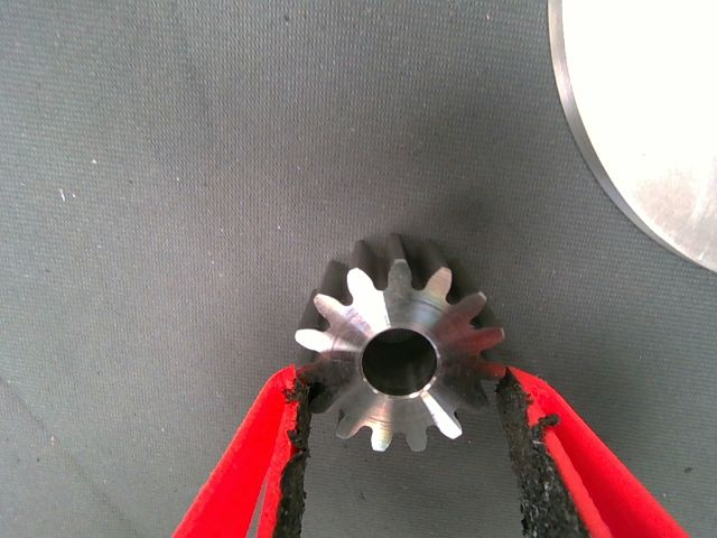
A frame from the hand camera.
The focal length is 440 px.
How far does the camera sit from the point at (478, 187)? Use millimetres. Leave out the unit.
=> 98
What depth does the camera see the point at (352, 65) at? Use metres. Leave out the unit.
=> 0.091
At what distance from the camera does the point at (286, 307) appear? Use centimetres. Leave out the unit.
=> 10.7
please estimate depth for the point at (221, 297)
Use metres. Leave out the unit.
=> 0.107
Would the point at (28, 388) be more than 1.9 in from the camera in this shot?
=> yes
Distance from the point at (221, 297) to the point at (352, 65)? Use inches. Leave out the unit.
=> 2.4
